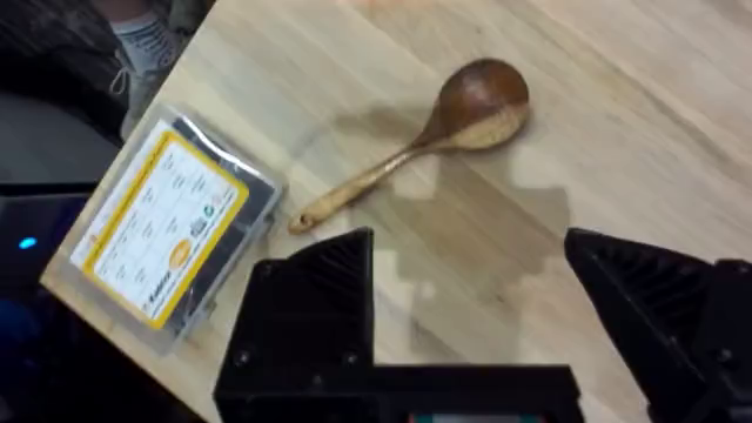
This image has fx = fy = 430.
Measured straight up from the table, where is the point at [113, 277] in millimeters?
31 millimeters
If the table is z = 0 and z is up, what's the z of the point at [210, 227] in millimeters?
36 millimeters
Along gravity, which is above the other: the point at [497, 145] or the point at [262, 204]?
the point at [262, 204]
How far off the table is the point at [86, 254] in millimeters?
28 millimeters
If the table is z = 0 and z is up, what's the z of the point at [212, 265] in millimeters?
36 millimeters
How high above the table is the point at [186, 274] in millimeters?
35 millimeters
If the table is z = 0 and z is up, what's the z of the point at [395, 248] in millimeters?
0 millimeters
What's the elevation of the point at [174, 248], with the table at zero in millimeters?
35 millimeters
